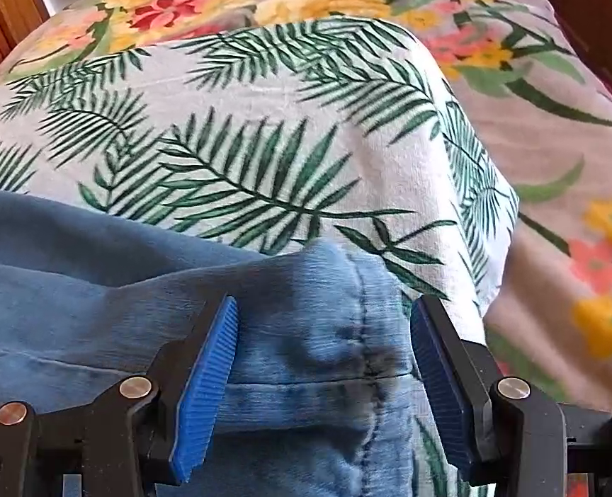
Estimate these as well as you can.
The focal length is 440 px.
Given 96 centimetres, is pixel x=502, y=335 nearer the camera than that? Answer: Yes
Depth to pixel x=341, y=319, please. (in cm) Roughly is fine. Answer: 12 centimetres
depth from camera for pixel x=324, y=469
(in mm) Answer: 110 millimetres
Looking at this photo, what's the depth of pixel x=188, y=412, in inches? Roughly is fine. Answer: 3 inches
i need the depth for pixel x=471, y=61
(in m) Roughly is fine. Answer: 0.69 metres
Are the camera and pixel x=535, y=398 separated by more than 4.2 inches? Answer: No
